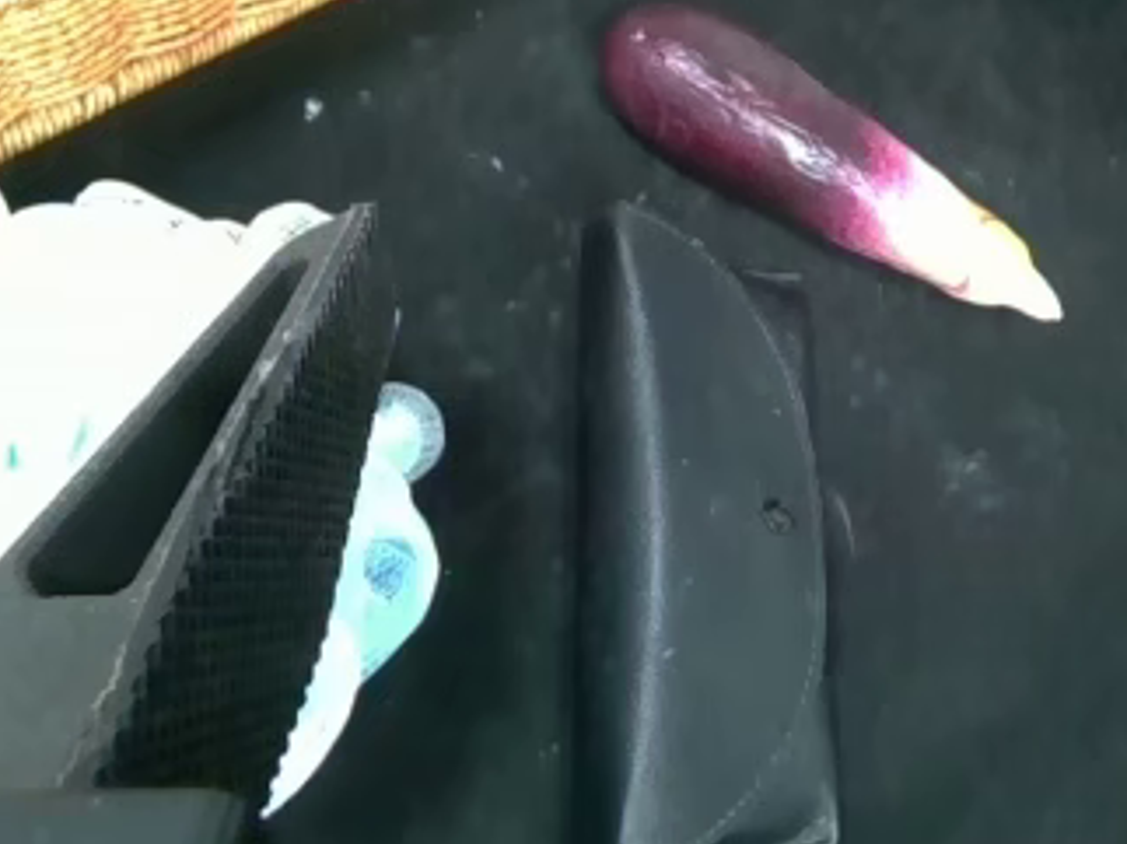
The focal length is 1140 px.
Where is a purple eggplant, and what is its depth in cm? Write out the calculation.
Position in the image: (719, 99)
Endpoints: (607, 46), (1030, 258)
Size in the image = sqrt((1030 - 607)^2 + (258 - 46)^2) = 473 px
Real size ≈ 15.2 cm
Depth = focal length * real size / size in the image = 1140 * 15.2 / 473 = 36.6 cm
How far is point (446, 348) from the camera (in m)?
0.322
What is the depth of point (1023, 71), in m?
0.426
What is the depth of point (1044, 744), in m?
0.323
